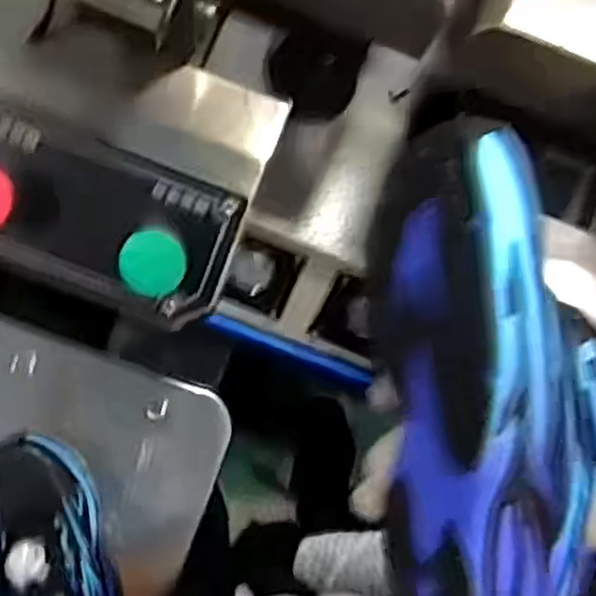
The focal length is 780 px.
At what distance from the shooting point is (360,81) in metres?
0.754

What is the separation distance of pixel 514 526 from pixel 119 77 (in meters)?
0.345

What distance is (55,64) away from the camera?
47.1 centimetres

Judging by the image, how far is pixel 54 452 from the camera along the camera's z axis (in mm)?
700

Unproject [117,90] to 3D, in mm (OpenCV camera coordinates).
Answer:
(-109, -125, 474)

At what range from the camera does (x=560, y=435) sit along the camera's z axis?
27.2 centimetres

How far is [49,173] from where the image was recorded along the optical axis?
48.2cm

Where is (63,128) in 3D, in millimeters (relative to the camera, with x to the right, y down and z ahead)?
(-142, -103, 476)

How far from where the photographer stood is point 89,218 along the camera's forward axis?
1.590 feet

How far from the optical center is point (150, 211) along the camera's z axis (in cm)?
48.4

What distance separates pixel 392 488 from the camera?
0.327 meters

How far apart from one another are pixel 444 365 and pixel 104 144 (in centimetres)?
29.3

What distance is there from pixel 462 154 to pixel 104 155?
0.932ft

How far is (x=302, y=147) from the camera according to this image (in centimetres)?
76.8

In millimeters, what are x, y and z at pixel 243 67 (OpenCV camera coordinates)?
(-52, -218, 746)

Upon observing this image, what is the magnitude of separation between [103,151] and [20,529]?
13.58 inches
